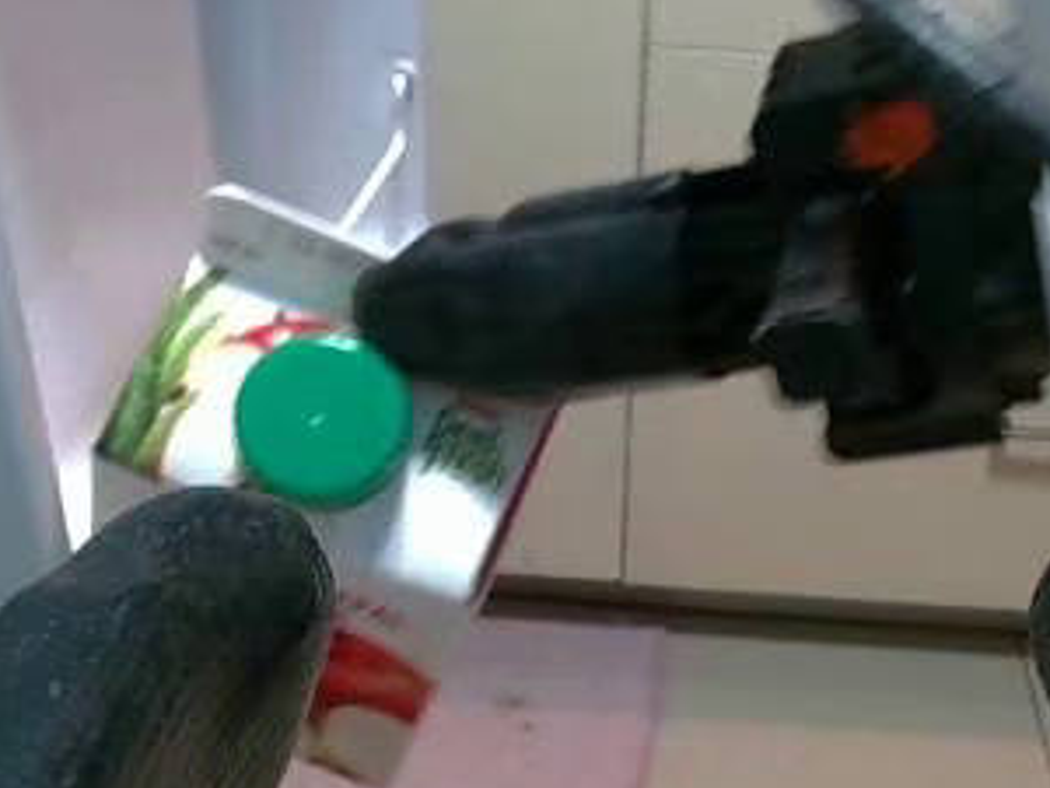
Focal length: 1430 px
Question: Is the green round cap at x=323, y=411 more than 3 inches wide? Answer yes or no.
Answer: no

Question: Along the camera's axes, how far is it from the pink-lidded box at x=260, y=386 to the green round cap at x=323, y=411 in each of left/right, up/down and forward/back? (in inches)
Answer: 0.4 inches right / 0.1 inches down / 0.1 inches forward

